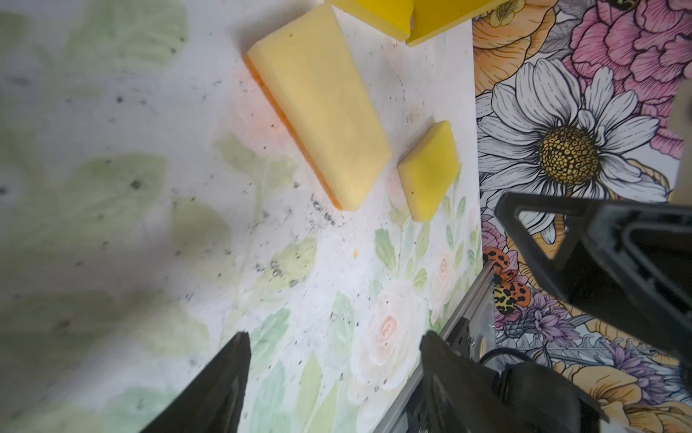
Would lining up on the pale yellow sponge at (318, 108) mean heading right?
no
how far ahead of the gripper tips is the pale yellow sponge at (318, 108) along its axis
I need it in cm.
approximately 10.6 centimetres
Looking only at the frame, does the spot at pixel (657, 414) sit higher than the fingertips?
no
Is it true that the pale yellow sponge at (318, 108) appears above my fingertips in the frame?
yes
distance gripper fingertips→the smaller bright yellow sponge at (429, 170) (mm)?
approximately 229 millimetres
